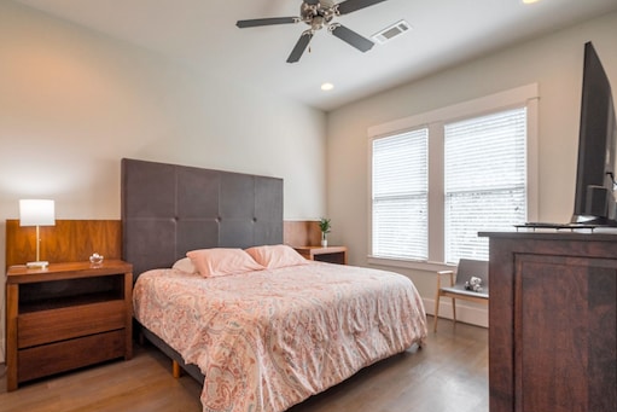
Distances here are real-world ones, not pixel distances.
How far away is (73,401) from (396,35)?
3.88 metres

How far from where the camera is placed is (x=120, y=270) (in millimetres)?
2269

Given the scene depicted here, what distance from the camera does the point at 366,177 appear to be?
444cm

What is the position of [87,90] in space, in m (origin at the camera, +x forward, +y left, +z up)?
(2.63, 2.06, 1.07)

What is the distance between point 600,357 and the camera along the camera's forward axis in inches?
33.3

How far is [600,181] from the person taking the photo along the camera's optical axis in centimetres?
114

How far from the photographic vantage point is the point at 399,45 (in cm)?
317

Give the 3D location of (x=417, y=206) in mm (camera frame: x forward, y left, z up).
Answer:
(3947, -1355, -13)

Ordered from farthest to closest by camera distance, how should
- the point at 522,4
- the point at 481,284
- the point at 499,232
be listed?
the point at 481,284, the point at 522,4, the point at 499,232

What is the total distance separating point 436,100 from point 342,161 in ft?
4.95

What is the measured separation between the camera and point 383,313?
2.34 metres

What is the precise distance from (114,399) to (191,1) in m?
2.97

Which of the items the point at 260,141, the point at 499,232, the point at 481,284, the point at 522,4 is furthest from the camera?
the point at 260,141

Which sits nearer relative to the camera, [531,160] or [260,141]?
[531,160]

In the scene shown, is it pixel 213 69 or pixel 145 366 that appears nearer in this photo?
pixel 145 366

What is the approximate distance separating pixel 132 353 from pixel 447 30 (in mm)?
4003

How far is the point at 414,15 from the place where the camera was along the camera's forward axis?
2711 millimetres

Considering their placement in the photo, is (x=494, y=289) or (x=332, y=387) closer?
(x=494, y=289)

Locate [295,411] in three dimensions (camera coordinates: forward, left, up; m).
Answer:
(1.74, 0.09, -1.25)

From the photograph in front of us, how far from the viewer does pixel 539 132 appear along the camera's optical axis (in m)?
3.13

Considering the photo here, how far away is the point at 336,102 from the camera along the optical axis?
4.59 metres

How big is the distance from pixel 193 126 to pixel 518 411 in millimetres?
3478

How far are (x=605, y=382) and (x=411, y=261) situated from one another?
123 inches
